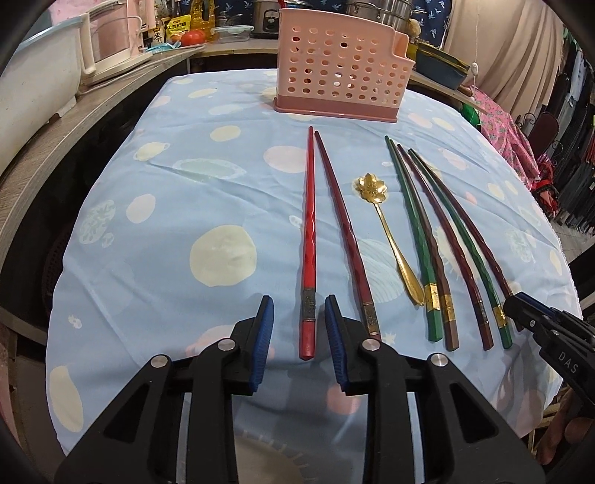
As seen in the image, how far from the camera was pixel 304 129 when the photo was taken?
0.243 m

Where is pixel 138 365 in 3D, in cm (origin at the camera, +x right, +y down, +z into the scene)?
(-9.3, 7.2, 9.5)

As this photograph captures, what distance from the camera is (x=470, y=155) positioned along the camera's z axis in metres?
0.280

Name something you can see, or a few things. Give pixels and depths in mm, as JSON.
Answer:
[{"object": "red chopstick", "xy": [309, 238], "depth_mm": 153}, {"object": "table", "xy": [156, 209], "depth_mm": 159}, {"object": "gold spoon", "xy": [387, 231], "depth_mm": 168}, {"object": "upright pink basket", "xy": [340, 63], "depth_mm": 218}]

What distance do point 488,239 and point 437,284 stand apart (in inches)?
4.21

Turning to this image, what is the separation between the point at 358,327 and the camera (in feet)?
0.300

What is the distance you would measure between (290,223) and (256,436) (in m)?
0.138

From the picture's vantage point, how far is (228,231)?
0.503ft

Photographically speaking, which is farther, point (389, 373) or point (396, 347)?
point (396, 347)

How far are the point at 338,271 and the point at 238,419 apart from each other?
107 millimetres

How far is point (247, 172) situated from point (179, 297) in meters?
0.118

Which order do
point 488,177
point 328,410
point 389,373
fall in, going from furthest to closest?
point 488,177 > point 328,410 > point 389,373

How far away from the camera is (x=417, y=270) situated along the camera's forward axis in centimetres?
15.0

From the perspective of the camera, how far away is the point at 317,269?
14.4cm

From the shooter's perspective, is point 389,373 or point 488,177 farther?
point 488,177

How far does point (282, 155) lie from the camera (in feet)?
0.682

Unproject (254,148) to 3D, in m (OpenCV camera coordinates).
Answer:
(-0.043, -0.092, 0.211)

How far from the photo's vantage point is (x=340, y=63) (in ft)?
0.711
